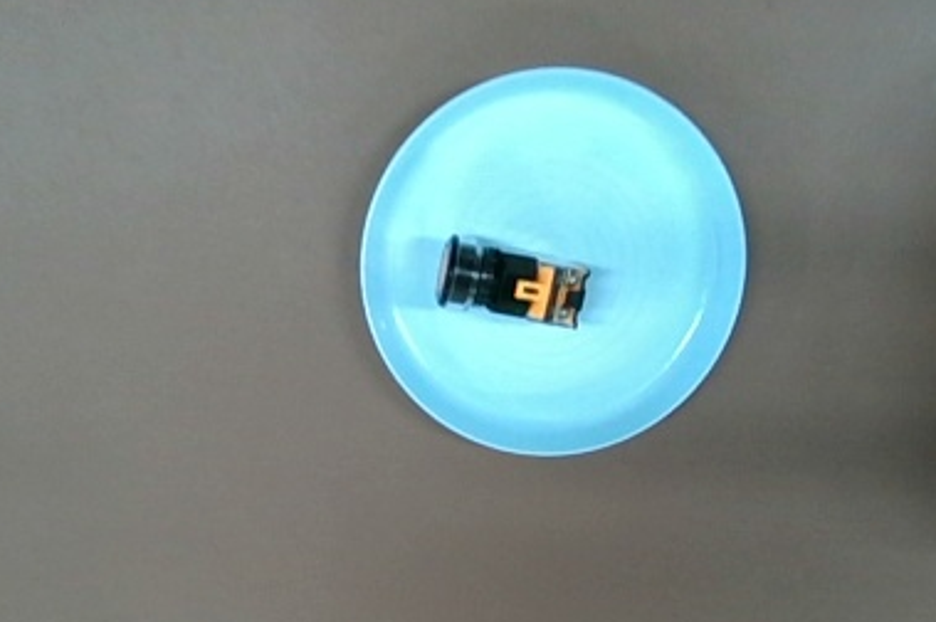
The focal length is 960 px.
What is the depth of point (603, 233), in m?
0.471
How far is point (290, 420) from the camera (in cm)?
50.9
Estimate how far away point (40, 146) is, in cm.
46.9
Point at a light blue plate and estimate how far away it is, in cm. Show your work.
Location: (569, 164)
Edges: (553, 70), (553, 455)
Span in the image = 455 - 70 = 385 px
True span ≈ 18.6 cm
Distance from the camera = focal length · true span / span in the image = 960 · 18.6 / 385 = 46.4 cm
